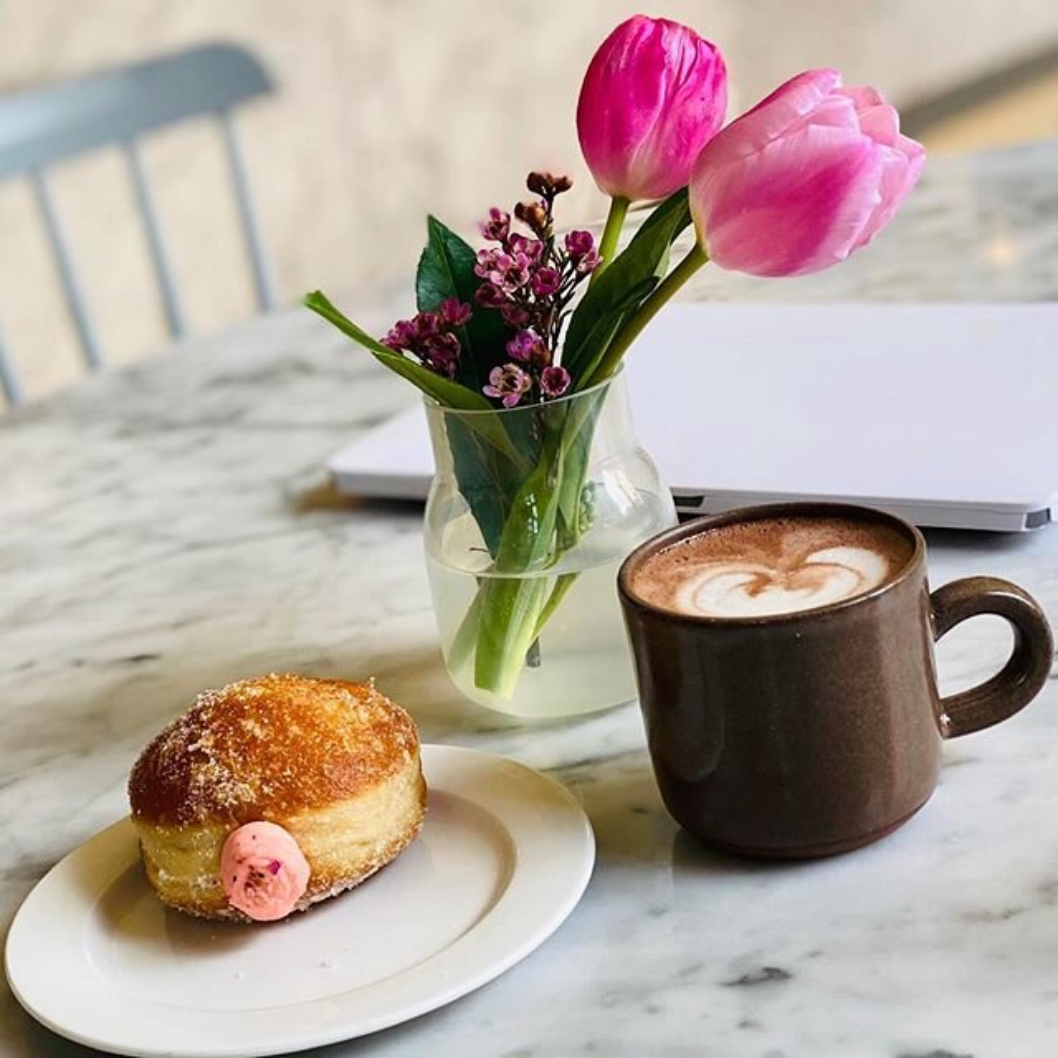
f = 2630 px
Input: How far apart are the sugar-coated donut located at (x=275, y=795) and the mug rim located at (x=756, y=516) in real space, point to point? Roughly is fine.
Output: 7 in
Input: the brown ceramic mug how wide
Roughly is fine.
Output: 5 in
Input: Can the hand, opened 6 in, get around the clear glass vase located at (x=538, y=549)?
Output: yes
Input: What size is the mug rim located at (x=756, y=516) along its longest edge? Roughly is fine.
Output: 4 in
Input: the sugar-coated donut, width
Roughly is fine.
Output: 4 in
